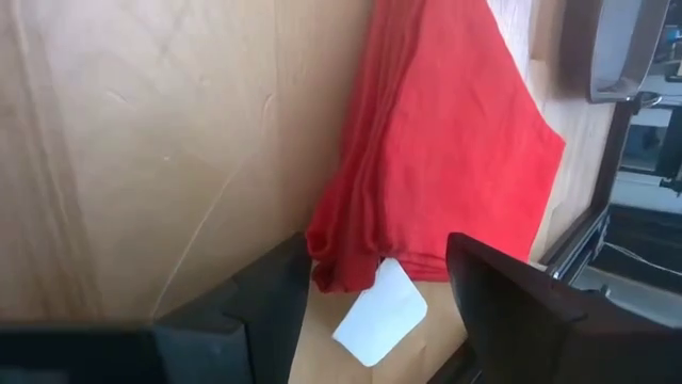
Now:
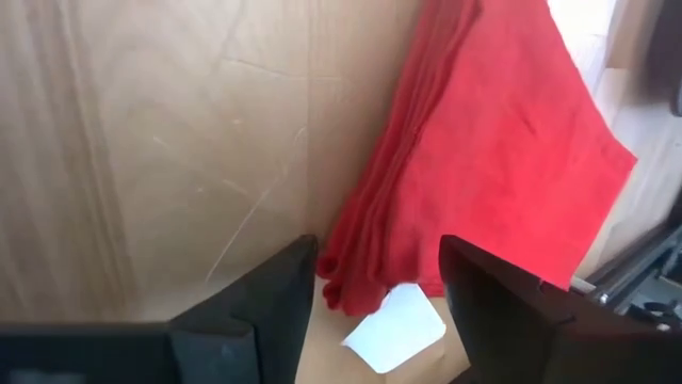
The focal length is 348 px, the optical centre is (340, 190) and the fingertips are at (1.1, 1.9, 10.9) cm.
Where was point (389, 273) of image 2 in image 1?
[385, 240]
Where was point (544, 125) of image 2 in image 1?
[489, 107]
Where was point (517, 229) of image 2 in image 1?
[478, 207]
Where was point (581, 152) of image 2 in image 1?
[522, 134]
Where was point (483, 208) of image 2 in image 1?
[449, 185]
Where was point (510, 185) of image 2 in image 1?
[469, 164]
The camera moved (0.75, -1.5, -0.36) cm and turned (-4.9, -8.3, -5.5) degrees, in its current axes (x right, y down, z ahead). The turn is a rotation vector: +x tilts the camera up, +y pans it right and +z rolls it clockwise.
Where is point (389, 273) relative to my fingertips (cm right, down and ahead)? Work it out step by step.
Match in image 1: (385, 240)
Lens distortion: small
Without the rotation = (385, 240) rotated by (4.9, 8.3, 5.5) degrees = (433, 218)
Shift in y = 218 − 273 = -55 px
Pixels from centre = 218 − 190 = 28 px
Depth = (focal length × move down − pixels from centre × move ahead) / shift = (348 × (-1.5) − 28 × (-0.36)) / (-55) = (-522 − (-10.08)) / (-55) = -511.92 / (-55) = 9.3 cm
Right of the camera = (x − centre x) × depth / focal length = (389 − 340) × 9.3 / 348 = 1.3 cm
Down from the camera = (y − centre y) × depth / focal length = (273 − 190) × 9.3 / 348 = 2.2 cm
Offset = (right, down, depth) − fingertips = (1.3, 2.2, 9.3) − (1.1, 1.9, 10.9) = (0.2, 0.3, -1.6) cm
Is that point where the fingertips would close? yes
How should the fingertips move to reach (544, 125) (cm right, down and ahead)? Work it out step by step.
Match in image 1: (489, 107)
Lens distortion: small
Without the rotation = (489, 107) rotated by (4.9, 8.3, 5.5) degrees = (568, 86)
Shift in y = 86 − 125 = -39 px
Pixels from centre = 86 − 190 = -104 px
Depth = (focal length × move down − pixels from centre × move ahead) / shift = (348 × (-1.5) − (-104) × (-0.36)) / (-39) = (-522 − 37.44) / (-39) = -559.44 / (-39) = 14.3 cm
Right of the camera = (x − centre x) × depth / focal length = (544 − 340) × 14.3 / 348 = 8.4 cm
Down from the camera = (y − centre y) × depth / focal length = (125 − 190) × 14.3 / 348 = -2.7 cm
Offset = (right, down, depth) − fingertips = (8.4, -2.7, 14.3) − (1.1, 1.9, 10.9) = (7.3, -4.6, 3.4) cm
Is that point where the fingertips would close? no
